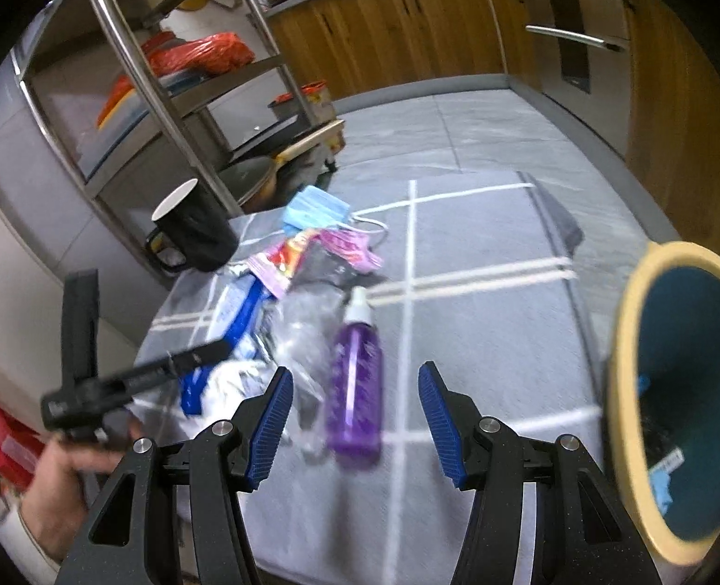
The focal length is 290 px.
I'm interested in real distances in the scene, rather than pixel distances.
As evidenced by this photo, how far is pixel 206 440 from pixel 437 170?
2.796ft

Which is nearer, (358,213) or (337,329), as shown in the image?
(337,329)

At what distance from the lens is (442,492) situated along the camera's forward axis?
13.5 centimetres

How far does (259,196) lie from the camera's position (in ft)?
1.78

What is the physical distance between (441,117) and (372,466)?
126.8cm

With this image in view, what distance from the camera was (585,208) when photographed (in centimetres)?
50.9

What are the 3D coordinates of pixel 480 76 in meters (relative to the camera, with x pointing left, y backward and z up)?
(-0.646, -1.112, 1.166)

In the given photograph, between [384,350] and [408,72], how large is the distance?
5.193 feet

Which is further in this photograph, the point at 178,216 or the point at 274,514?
the point at 178,216

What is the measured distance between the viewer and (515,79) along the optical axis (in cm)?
97.7

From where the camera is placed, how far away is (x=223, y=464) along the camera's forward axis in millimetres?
59

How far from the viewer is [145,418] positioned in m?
0.24

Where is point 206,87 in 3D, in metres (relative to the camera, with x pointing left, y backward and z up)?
(0.269, -0.353, 0.364)

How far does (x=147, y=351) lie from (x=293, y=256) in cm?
27.3

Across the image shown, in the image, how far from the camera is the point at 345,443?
0.15m

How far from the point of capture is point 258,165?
608 mm

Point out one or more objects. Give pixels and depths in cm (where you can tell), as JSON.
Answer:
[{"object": "purple spray bottle", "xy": [354, 379], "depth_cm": 17.3}, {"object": "yellow-rimmed teal bin", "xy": [673, 389]}, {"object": "metal shelf rack", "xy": [138, 85]}, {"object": "lidded pan", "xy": [254, 176], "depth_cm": 56.5}]

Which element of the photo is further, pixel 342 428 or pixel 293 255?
pixel 293 255
